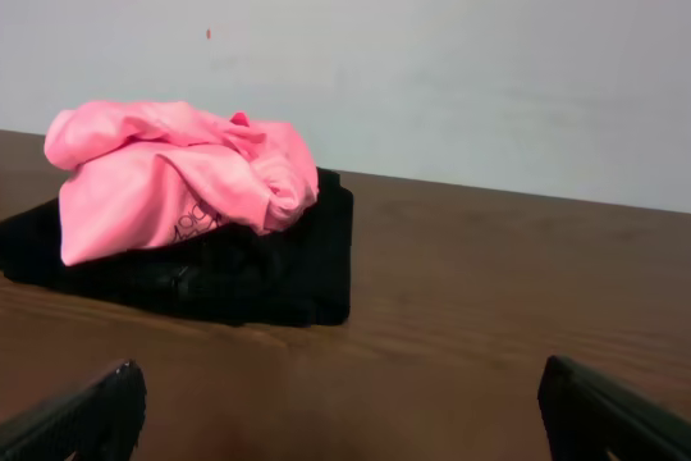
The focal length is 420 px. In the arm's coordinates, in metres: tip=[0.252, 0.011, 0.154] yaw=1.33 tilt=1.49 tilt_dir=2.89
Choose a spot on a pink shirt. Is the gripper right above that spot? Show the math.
Pink shirt: pixel (178, 173)
Going straight down, the gripper lands: below the image
Offset right in the image ≈ -0.101 m
Offset up in the image ≈ 0.198 m
Image right, in the arm's axes = (cos(yaw), sin(yaw)) = (cos(1.33), sin(1.33)) = (0.238, 0.971)
Image up, in the arm's axes = (-sin(yaw), cos(yaw)) = (-0.971, 0.238)
Move = offset right * image right + offset up * image up = -0.101 * (0.238, 0.971) + 0.198 * (-0.971, 0.238) = (-0.216, -0.051) m
New position = tip + move = (0.252, 0.011) + (-0.216, -0.051) = (0.036, -0.040) m
Length of the move = sqrt((-0.216)^2 + (-0.051)^2) = 0.222 m
Lined up (within 0.02 m)? 0.222 >= 0.02, so no
